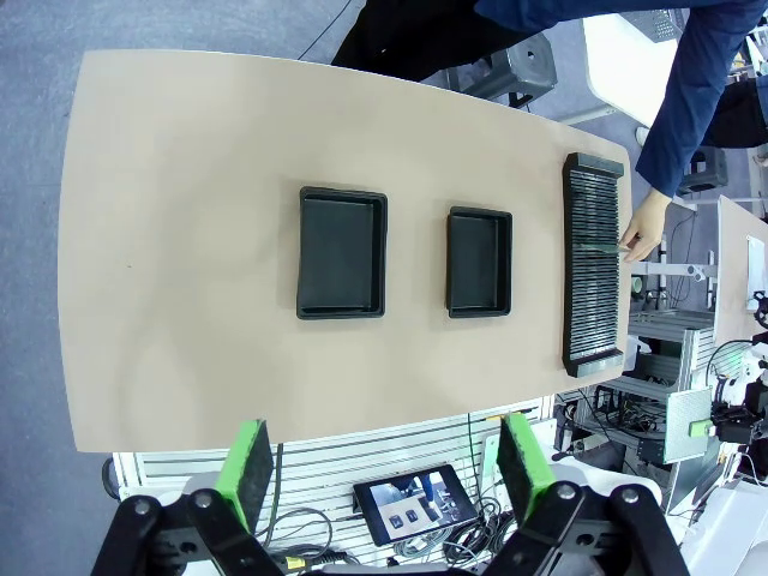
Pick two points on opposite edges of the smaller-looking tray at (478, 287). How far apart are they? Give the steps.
Real span ≈ 18.8 cm
Edge pixels: (478, 316), (480, 209)
Span in pixels = √((480 − 478)² + (316 − 209)²) = 107 px
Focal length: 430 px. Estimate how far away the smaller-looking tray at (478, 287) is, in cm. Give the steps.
Distance from the camera = focal length × real span ÷ span in pixels = 430 × 18.8 ÷ 107 = 75.6 cm
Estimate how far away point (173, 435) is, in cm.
56.8
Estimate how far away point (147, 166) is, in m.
0.523
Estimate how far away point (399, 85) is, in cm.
67.4
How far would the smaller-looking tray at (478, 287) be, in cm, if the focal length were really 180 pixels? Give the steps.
Distance from the camera = focal length × real span ÷ span in pixels = 180 × 18.8 ÷ 107 = 31.6 cm
